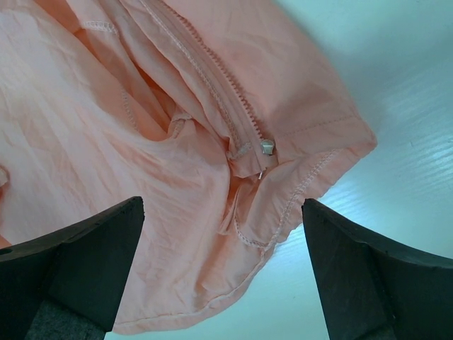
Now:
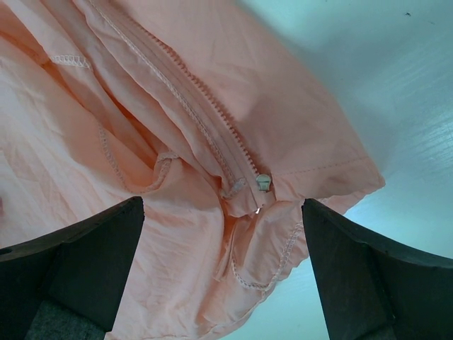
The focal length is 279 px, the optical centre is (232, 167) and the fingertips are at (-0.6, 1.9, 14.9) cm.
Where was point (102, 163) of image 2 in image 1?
[123, 118]
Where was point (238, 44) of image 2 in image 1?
[251, 16]
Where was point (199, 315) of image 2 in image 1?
[198, 283]
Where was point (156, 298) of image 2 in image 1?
[155, 271]
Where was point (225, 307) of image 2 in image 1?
[224, 273]
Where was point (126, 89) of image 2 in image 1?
[147, 54]
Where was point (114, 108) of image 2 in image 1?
[135, 71]
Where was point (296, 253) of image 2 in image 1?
[294, 215]
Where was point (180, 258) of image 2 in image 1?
[184, 226]
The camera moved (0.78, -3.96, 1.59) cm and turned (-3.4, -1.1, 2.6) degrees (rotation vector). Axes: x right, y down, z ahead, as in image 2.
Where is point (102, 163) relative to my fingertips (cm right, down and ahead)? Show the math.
In image 1: (123, 118)
Lens distortion: small
Without the rotation = (123, 118) rotated by (3.4, 1.1, -2.6) degrees = (125, 106)
Disparity in y = 106 - 163 = -57 px
Pixels from centre = 106 - 167 = -61 px
Depth = (focal length * move down - pixels from centre * move ahead) / disparity = (279 * (-3.96) - (-61) * 1.59) / (-57) = (-1104.84 - (-96.99)) / (-57) = -1007.85 / (-57) = 17.7 cm
Right of the camera = (x - centre x) * depth / focal length = (102 - 232) * 17.7 / 279 = -8.2 cm
Down from the camera = (y - centre y) * depth / focal length = (163 - 167) * 17.7 / 279 = -0.3 cm
Offset = (right, down, depth) - fingertips = (-8.2, -0.3, 17.7) - (-0.6, 1.9, 14.9) = (-7.6, -2.2, 2.8) cm
If I closed now, would that point be between the fingertips? no
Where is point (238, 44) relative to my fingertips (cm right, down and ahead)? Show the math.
In image 1: (251, 16)
Lens distortion: small
Without the rotation = (251, 16) rotated by (3.4, 1.1, -2.6) degrees = (250, -7)
Disparity in y = -7 - 44 = -51 px
Pixels from centre = -7 - 167 = -174 px
Depth = (focal length * move down - pixels from centre * move ahead) / disparity = (279 * (-3.96) - (-174) * 1.59) / (-51) = (-1104.84 - (-276.66)) / (-51) = -828.18 / (-51) = 16.2 cm
Right of the camera = (x - centre x) * depth / focal length = (238 - 232) * 16.2 / 279 = 0.3 cm
Down from the camera = (y - centre y) * depth / focal length = (44 - 167) * 16.2 / 279 = -7.1 cm
Offset = (right, down, depth) - fingertips = (0.3, -7.1, 16.2) - (-0.6, 1.9, 14.9) = (0.9, -9.0, 1.3) cm
If I closed now, would that point be between the fingertips? no
